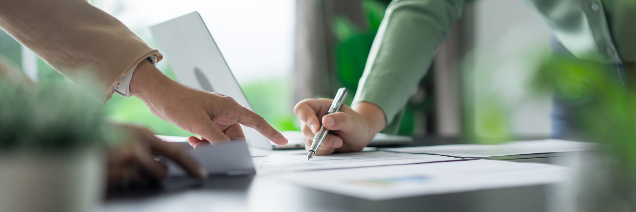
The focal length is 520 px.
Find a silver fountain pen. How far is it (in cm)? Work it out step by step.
Position in the image: (324, 130)
Edges: (308, 160), (344, 88)
Apparent span = √((344 − 308)² + (160 − 88)²) = 80 px
True span ≈ 11.8 cm
Distance = focal length × true span ÷ apparent span = 520 × 11.8 ÷ 80 = 76.7 cm
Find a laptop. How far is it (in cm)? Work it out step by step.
Position in the image: (217, 72)
Edges: (152, 29), (404, 143)
Apparent span = √((404 − 152)² + (143 − 29)²) = 277 px
True span ≈ 45.1 cm
Distance = focal length × true span ÷ apparent span = 520 × 45.1 ÷ 277 = 84.7 cm
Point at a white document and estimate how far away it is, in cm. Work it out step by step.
Position in the image: (427, 178)
Edges: (272, 178), (570, 172)
Apparent span = √((570 − 272)² + (178 − 172)²) = 298 px
True span ≈ 26.2 cm
Distance = focal length × true span ÷ apparent span = 520 × 26.2 ÷ 298 = 45.7 cm
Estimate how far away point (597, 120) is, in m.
0.262
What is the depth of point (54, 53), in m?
0.663
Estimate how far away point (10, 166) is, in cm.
31.3
